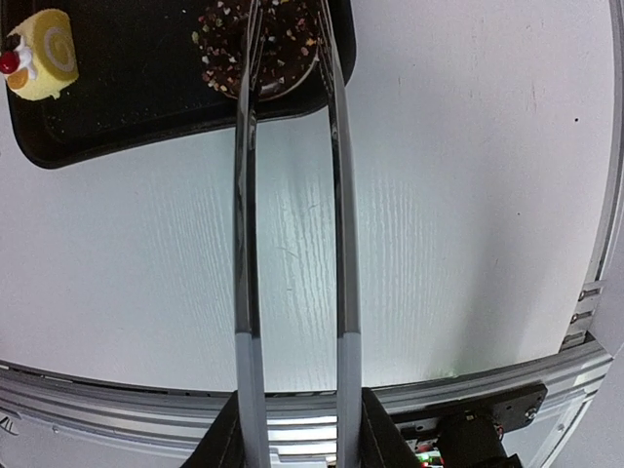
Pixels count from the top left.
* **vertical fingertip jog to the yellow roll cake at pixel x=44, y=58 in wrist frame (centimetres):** up: 12
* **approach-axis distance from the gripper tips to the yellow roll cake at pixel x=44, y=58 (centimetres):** 12
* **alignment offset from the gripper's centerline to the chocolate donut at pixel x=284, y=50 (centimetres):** left: 1; up: 10
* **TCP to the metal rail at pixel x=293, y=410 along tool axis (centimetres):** 12
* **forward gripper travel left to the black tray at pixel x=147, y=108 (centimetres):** 15
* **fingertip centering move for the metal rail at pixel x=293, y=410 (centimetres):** left: 1; down: 19
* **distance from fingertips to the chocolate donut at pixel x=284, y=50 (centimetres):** 16
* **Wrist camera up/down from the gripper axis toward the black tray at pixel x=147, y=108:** up
